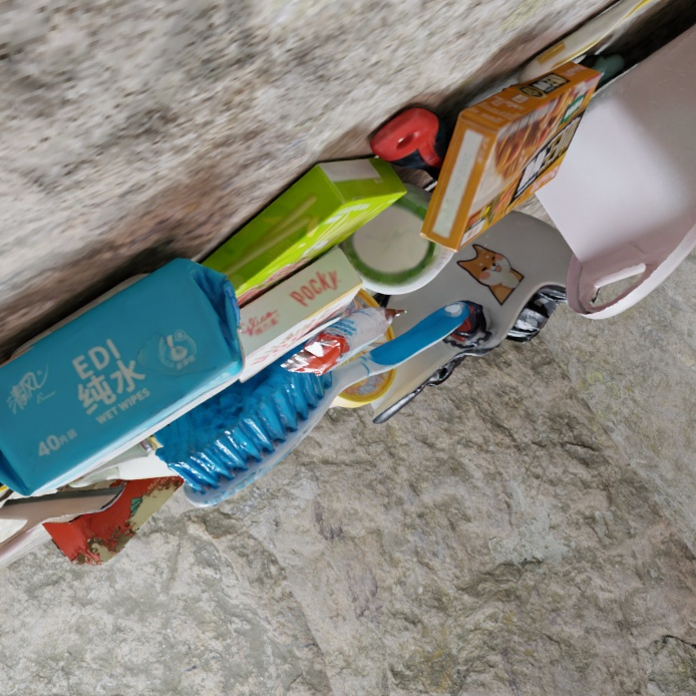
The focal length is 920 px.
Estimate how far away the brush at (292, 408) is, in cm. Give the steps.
Edge pixels: (184, 488), (471, 302)
True size across the line of sight ≈ 26.9 cm
Apparent size = √((471 - 184)² + (488 - 302)²) = 342 px
Distance from the camera = focal length · true size / apparent size = 920 · 26.9 / 342 = 72.4 cm
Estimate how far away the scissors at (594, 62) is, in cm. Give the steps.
Edge pixels: (422, 170), (614, 53)
True size across the line of sight ≈ 16.7 cm
Apparent size = √((614 - 422)² + (170 - 53)²) = 225 px
Distance from the camera = focal length · true size / apparent size = 920 · 16.7 / 225 = 68.3 cm
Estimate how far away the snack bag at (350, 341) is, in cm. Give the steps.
Edge pixels: (294, 372), (388, 308)
True size across the line of sight ≈ 7.6 cm
Apparent size = √((388 - 294)² + (372 - 308)²) = 114 px
Distance from the camera = focal length · true size / apparent size = 920 · 7.6 / 114 = 61.3 cm
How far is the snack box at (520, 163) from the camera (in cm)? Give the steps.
Edge pixels: (539, 76), (458, 250)
True size across the line of sight ≈ 11.2 cm
Apparent size = √((539 - 458)² + (250 - 76)²) = 192 px
Distance from the camera = focal length · true size / apparent size = 920 · 11.2 / 192 = 53.7 cm
